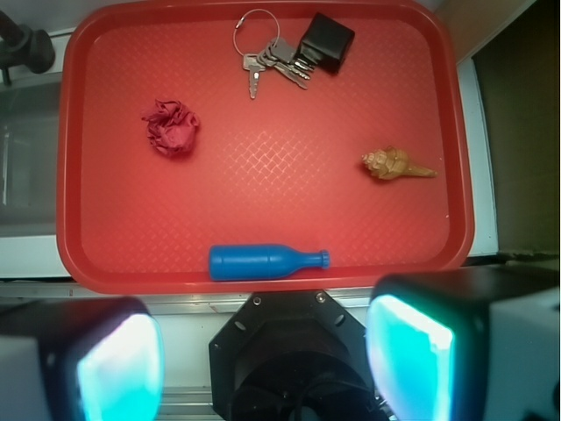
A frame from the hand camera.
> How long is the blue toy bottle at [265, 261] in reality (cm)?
Roughly 10.8 cm at its longest.
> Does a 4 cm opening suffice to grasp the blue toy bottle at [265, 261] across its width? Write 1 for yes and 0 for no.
1
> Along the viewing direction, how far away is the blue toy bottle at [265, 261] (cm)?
Maybe 25.0 cm.
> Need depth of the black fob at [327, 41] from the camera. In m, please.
It's 0.281 m away.
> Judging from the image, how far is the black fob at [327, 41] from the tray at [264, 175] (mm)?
Straight line: 148 mm.
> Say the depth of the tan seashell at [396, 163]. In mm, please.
Roughly 278 mm.
